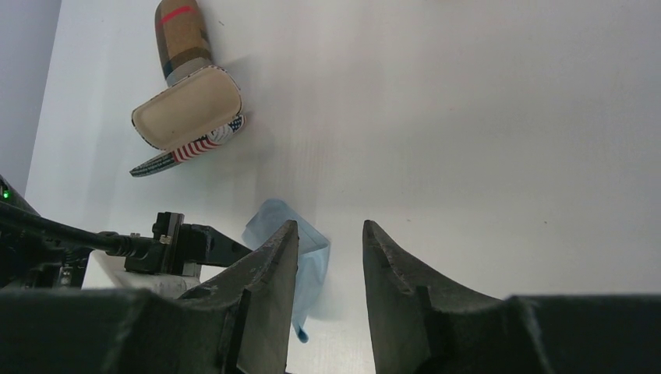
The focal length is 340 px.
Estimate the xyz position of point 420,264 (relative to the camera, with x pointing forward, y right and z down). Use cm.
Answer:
(9.5, 2.5, 2.2)

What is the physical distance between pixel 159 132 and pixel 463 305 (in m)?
0.44

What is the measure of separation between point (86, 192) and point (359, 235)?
18.15 inches

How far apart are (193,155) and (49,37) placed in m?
0.66

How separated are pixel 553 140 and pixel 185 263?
0.26m

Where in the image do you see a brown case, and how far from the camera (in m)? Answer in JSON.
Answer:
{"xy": [181, 31], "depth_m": 0.402}

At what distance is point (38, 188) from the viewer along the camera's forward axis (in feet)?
1.94

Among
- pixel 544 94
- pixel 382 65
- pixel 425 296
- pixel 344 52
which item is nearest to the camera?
pixel 425 296

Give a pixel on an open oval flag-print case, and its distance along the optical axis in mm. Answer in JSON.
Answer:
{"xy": [187, 117], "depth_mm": 396}

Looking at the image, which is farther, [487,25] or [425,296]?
[487,25]

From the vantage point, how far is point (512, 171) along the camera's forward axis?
24.0 centimetres

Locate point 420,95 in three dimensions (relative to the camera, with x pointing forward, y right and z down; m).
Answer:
(0.282, 0.073, -0.077)

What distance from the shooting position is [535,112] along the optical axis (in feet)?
0.78

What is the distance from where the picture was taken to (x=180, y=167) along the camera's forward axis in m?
0.41

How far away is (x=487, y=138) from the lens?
0.824ft

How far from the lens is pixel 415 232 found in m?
0.27

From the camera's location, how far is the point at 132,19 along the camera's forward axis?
527 mm

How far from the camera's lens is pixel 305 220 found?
31.6 centimetres

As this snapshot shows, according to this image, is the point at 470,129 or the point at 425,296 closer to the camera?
the point at 425,296
